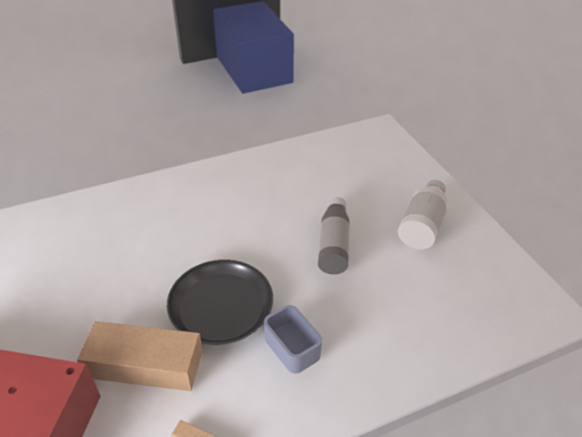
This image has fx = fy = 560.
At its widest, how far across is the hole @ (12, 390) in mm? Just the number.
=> 9
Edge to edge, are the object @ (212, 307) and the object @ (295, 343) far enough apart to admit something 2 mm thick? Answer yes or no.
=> yes
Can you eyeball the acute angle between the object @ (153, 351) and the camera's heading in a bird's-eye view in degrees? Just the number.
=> 83
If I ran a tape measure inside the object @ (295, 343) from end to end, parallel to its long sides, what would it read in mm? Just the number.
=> 63
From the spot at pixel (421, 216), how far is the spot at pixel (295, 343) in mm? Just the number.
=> 261
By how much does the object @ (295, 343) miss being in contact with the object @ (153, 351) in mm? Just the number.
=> 79
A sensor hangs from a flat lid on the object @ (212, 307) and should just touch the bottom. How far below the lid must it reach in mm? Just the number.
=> 14
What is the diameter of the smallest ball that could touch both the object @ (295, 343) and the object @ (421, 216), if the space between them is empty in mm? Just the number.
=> 211
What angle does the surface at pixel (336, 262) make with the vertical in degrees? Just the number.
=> 0
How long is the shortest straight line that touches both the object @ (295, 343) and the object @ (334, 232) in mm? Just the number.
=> 91
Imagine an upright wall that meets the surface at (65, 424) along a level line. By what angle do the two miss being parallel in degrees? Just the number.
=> 0
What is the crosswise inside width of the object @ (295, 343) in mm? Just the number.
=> 40
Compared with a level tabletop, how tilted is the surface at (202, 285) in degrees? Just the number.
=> 1
